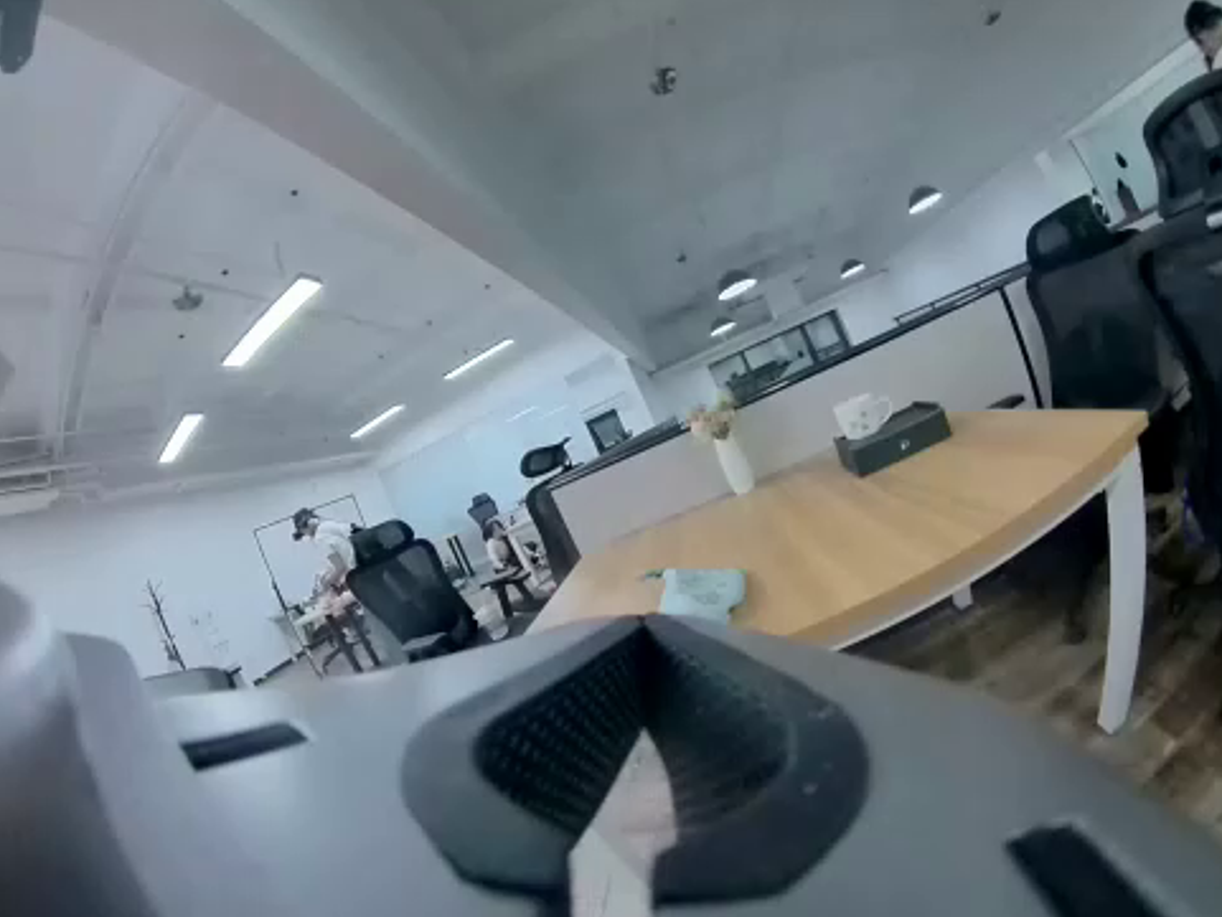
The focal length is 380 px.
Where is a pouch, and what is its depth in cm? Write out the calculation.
Position in the image: (702, 590)
Endpoints: (661, 595), (743, 595)
Size in the image = 743 - 661 = 82 px
Actual size ≈ 12.8 cm
Distance from the camera = focal length × actual size / size in the image = 380 × 12.8 / 82 = 59.3 cm
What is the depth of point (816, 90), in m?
2.727
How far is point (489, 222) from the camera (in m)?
1.515
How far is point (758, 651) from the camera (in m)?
0.079
